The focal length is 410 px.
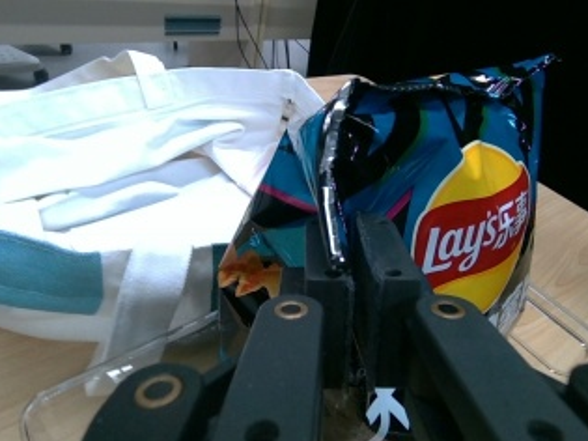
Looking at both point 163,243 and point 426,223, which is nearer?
point 426,223

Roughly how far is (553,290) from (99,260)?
0.375m

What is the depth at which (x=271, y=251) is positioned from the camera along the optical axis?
0.133m

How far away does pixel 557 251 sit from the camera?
412mm

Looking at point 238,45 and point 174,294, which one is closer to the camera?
point 174,294

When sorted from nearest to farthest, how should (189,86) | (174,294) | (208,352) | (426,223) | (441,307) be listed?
(441,307) < (426,223) < (174,294) < (208,352) < (189,86)

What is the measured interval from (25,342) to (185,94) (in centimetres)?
22.6

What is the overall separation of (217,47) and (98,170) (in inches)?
64.45

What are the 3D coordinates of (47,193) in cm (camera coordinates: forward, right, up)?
(30.7, -18.4, 2.0)

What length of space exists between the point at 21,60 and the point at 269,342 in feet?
6.273

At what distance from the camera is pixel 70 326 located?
0.673 ft

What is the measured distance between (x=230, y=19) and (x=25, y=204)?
141.3cm

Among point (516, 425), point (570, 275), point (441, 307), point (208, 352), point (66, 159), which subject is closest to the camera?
point (516, 425)

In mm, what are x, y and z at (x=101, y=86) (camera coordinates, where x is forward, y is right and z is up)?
(334, -157, 109)

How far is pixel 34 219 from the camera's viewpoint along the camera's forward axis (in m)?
0.288

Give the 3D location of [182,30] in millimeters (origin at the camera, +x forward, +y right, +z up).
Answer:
(1439, -395, 669)

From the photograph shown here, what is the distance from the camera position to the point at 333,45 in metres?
1.524

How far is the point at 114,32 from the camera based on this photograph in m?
1.329

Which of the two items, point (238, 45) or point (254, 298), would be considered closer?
point (254, 298)

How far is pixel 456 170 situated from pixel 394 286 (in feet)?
0.238

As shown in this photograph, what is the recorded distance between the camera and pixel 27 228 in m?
0.280

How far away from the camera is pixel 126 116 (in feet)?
1.139

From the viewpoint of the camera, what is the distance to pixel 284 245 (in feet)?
0.427
